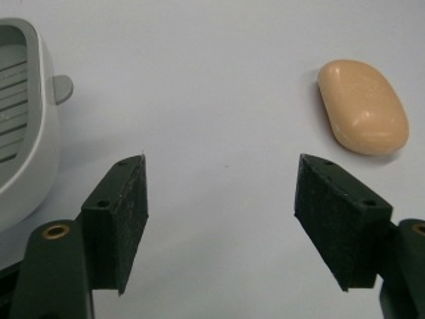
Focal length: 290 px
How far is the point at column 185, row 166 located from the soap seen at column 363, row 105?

134 millimeters

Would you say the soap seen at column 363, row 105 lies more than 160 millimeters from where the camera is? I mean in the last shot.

Yes

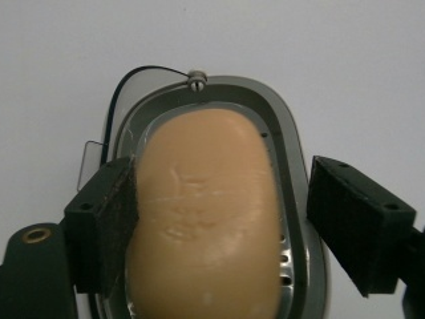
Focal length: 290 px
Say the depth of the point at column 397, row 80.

234 millimeters

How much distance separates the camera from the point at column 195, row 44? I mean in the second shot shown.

223 millimeters

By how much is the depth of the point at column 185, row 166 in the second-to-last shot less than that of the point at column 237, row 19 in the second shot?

60 millimeters

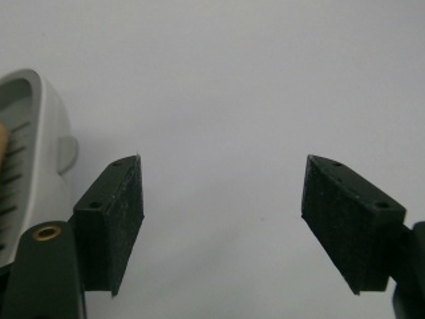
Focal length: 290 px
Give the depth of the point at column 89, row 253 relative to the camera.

69 millimeters

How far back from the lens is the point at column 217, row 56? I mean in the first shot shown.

256 millimeters

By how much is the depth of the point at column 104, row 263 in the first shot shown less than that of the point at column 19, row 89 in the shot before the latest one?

112 millimeters

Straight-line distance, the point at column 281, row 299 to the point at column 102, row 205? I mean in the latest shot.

122 millimeters

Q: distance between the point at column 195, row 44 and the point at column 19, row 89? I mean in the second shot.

130 millimeters

